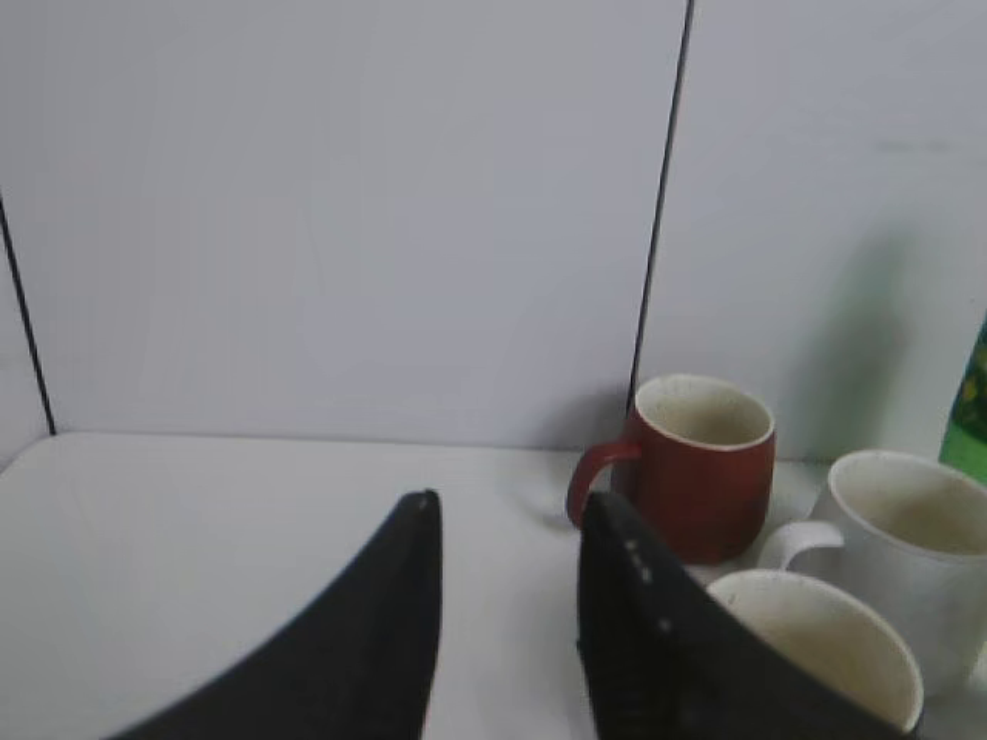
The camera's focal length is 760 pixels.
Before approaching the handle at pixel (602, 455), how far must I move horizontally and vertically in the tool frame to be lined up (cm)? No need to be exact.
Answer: right by 6cm, then down by 13cm
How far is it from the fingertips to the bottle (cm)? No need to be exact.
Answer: roughly 38cm
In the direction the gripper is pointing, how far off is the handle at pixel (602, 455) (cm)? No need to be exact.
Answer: roughly 27cm
